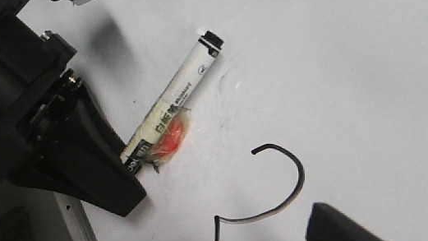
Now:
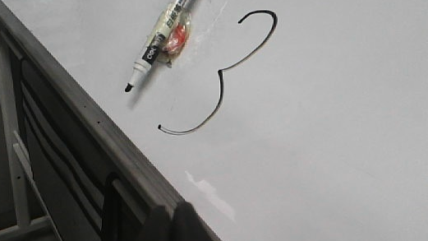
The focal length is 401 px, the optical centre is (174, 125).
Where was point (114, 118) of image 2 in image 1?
[87, 209]
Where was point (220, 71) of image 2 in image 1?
[217, 218]
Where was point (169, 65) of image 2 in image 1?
[157, 170]
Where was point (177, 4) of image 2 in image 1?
[173, 104]
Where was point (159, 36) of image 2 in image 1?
[145, 145]
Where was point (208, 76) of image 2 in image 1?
[202, 215]
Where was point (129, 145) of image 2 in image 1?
out of view
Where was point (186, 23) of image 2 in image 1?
[184, 116]
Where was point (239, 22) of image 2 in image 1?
[253, 152]
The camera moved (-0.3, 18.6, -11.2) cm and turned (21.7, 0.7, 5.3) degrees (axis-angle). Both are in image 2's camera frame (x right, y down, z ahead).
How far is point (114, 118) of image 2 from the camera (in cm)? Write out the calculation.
Same point in image 1: (87, 209)
Lens distortion: small
Corrected for the turn = (87, 209) rotated by (-21.7, -0.7, -5.3) degrees = (83, 401)
Disparity in y = 401 − 118 = 283 px
Pixels from centre = 401 − 125 = 276 px
Depth = (focal length × move down − pixels from centre × move ahead) / disparity = (401 × 18.6 − 276 × (-11.2)) / 283 = (7458.6 − (-3091.2)) / 283 = 10549.8 / 283 = 37.3 cm
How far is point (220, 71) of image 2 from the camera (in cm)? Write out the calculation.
Same point in image 1: (217, 218)
Lens distortion: small
Corrected for the turn = (217, 218) rotated by (-21.7, -0.7, -5.3) degrees = (237, 397)
Disparity in y = 397 − 71 = 326 px
Pixels from centre = 397 − 125 = 272 px
Depth = (focal length × move down − pixels from centre × move ahead) / disparity = (401 × 18.6 − 272 × (-11.2)) / 326 = (7458.6 − (-3046.4)) / 326 = 10505 / 326 = 32.2 cm
